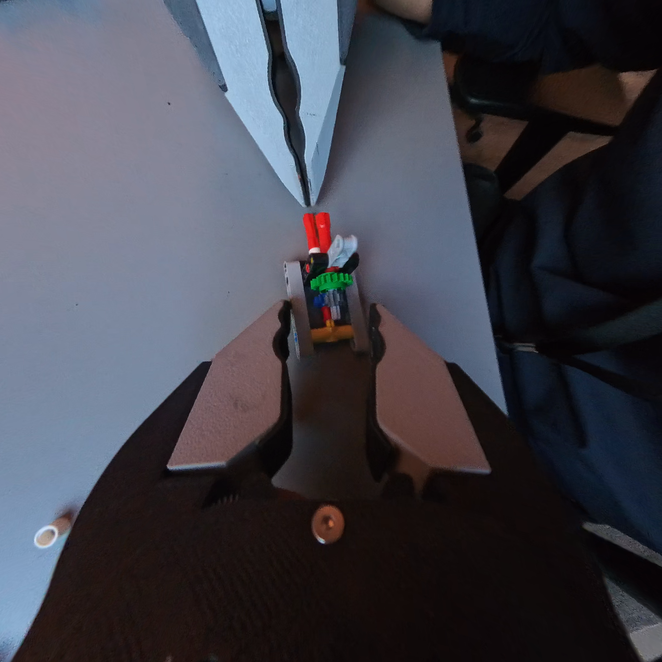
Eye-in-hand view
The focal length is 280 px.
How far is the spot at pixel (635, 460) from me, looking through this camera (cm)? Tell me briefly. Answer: The distance between the lens and the spot at pixel (635, 460) is 16.0 cm.
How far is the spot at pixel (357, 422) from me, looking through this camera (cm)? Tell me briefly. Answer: The distance between the lens and the spot at pixel (357, 422) is 15.2 cm.
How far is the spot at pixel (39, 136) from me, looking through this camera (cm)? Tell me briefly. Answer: The distance between the lens and the spot at pixel (39, 136) is 14.9 cm.
